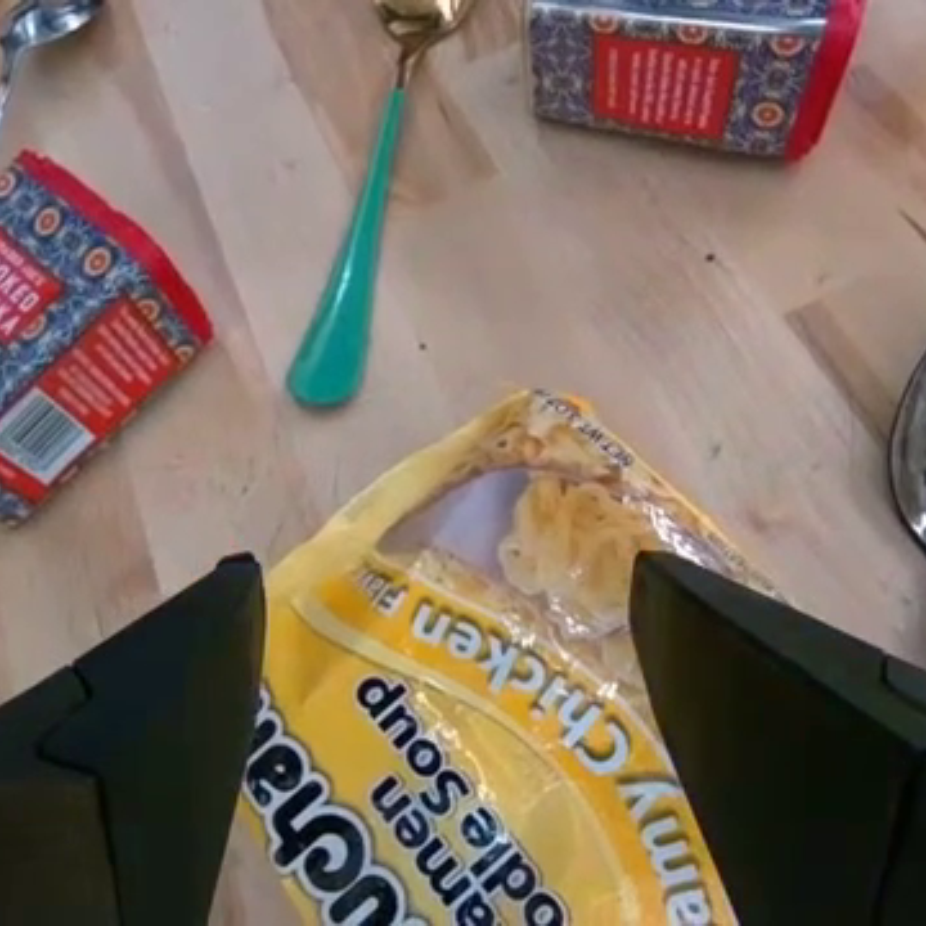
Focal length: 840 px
lateral and vertical TCP move to the yellow chicken ramen packet near (x=523, y=672): Right by 1.5 centimetres, then down by 3.7 centimetres.
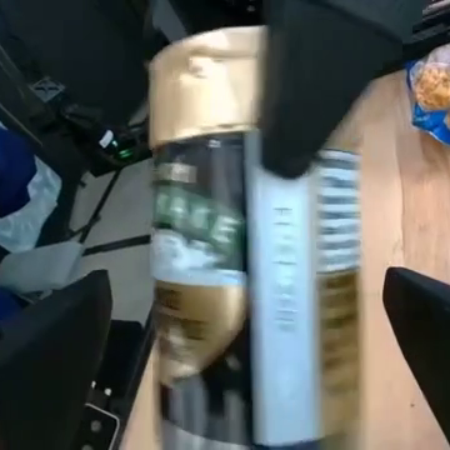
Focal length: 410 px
lateral and vertical TCP move to the can near (x=248, y=251): Left by 0.4 centimetres, then up by 1.9 centimetres.
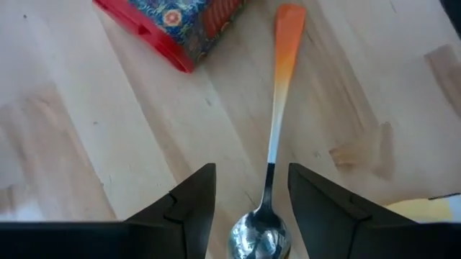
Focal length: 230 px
lateral and vertical TCP move to the red box near (x=183, y=26): Left by 3.1 centimetres, then up by 6.4 centimetres.
